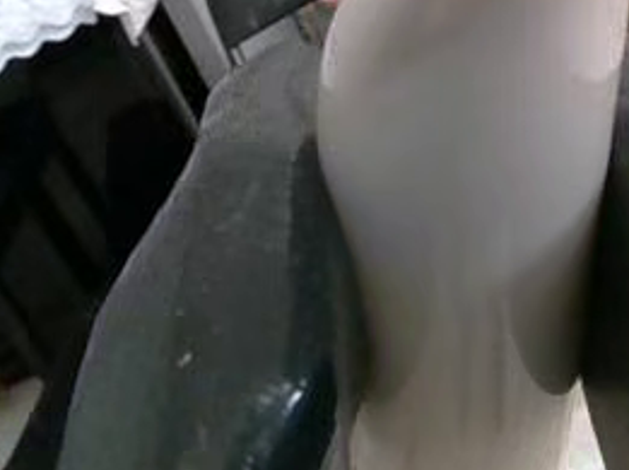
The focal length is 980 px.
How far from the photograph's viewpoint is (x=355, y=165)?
6.7 cm

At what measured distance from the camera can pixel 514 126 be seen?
0.204 feet

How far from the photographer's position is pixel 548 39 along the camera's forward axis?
5.9cm

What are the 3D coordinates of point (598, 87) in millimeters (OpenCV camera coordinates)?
(19, -10, 64)

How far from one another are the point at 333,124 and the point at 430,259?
0.012m

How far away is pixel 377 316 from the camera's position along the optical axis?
0.075m

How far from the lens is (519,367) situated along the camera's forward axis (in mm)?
81

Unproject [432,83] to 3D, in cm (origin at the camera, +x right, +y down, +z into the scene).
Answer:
(0.7, -1.0, 6.0)

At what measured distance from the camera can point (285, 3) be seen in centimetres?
113.3

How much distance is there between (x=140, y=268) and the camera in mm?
69

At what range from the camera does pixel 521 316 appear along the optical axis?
7.6cm

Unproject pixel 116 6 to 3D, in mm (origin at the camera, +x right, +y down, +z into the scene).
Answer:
(-256, -297, 1237)

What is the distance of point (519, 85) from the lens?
0.198 feet
